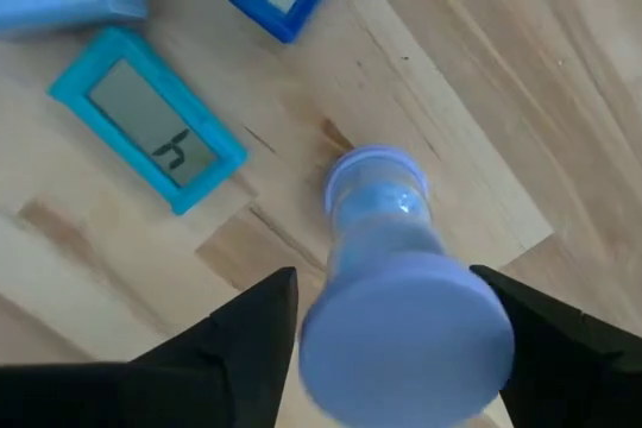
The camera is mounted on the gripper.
I'm wondering whether the flat teal rectangular timer is less wide than 0.62 in. Reply YES or NO.
Answer: NO
Range to the flat teal rectangular timer?
Answer: ~5.6 in
please estimate depth for the pale wood-plank desk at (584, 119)
Answer: ~6.2 in
